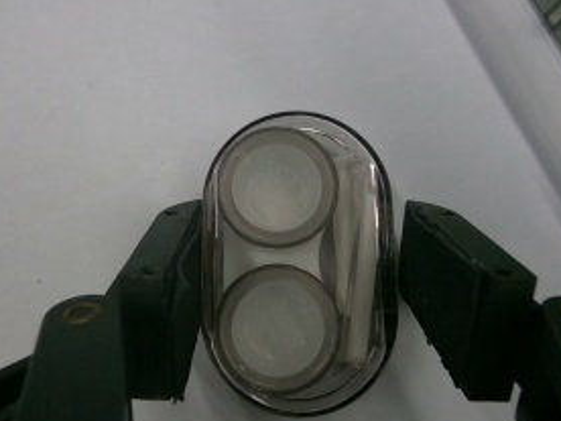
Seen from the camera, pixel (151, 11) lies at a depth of 12.1 cm.
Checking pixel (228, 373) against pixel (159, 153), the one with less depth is pixel (228, 373).
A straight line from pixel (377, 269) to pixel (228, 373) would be 3.7 cm long.
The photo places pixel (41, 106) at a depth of 11.6 cm.
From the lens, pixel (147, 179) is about 11.3 cm away.
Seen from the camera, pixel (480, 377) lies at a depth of 7.0 cm.
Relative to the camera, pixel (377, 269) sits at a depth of 8.3 cm.
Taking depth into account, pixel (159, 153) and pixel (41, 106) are 3.5 cm apart.
